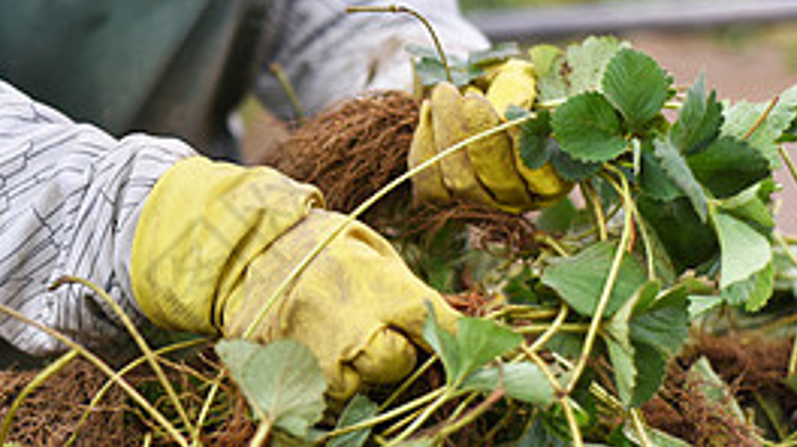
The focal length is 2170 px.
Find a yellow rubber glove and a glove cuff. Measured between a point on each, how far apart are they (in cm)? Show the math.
Yellow rubber glove: pixel (270, 279), depth ≈ 122.5 cm
Glove cuff: pixel (206, 237), depth ≈ 124.6 cm
Difference in the image plane ≈ 4.3 cm
Depth difference = 124.6 - 122.5 = 2.1 cm
Total distance = √(difference in the image plane² + depth difference²) = √(4.3² + 2.1²) = 4.8 cm
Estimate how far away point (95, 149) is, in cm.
134.6
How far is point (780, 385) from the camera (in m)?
1.37
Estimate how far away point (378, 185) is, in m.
1.35
